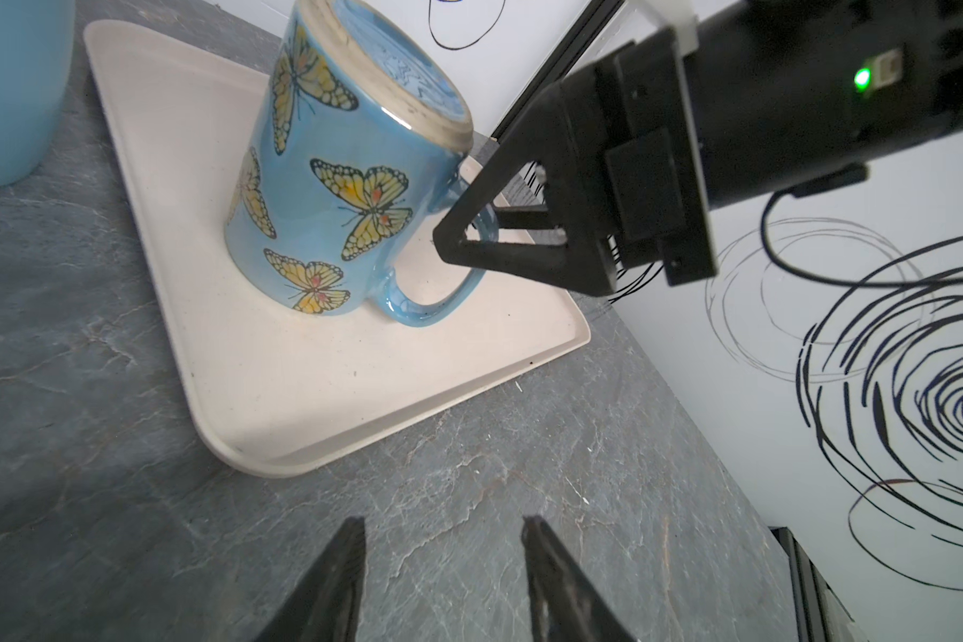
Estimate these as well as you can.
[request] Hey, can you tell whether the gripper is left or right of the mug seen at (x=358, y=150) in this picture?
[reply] Right.
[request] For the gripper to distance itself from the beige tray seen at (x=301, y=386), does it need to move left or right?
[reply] Right.
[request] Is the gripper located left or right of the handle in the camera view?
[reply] Right.
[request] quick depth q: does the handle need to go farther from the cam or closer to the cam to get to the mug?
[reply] Closer.
